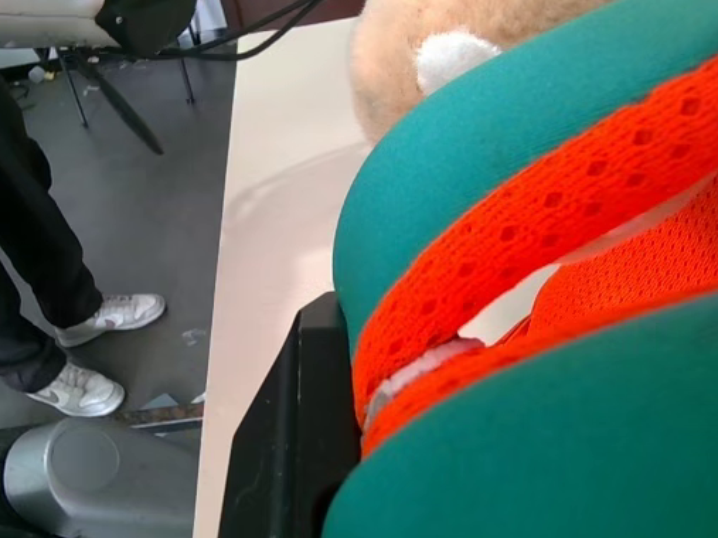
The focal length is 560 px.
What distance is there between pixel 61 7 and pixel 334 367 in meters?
0.302

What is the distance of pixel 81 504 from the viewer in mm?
370

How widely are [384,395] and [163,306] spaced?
4.079 feet

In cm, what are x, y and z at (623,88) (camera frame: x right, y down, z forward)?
(2.7, -1.9, 5.9)

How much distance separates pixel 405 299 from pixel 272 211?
356 mm

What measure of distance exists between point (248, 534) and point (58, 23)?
0.312 m

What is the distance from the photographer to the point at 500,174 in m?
0.060

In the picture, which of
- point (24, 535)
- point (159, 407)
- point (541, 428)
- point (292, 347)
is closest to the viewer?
point (541, 428)

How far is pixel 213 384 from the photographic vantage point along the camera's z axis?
1.016 ft

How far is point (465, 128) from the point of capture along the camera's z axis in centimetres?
6.3

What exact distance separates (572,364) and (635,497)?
1.2 cm

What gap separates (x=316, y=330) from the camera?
2.93 inches

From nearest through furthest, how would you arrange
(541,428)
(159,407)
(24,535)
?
(541,428) → (24,535) → (159,407)

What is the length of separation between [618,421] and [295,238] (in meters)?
0.342

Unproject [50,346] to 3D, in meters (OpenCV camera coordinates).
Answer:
(-0.574, 0.144, 0.999)

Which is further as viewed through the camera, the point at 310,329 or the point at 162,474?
the point at 162,474

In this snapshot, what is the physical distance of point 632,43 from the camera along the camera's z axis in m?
0.060

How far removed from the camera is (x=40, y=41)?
28.9 centimetres

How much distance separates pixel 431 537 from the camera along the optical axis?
54mm

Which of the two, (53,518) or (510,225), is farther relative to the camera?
(53,518)

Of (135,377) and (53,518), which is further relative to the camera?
(135,377)

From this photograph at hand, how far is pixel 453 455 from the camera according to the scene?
0.055m

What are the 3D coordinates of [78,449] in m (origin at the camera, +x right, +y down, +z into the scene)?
(-0.198, 0.128, 0.382)
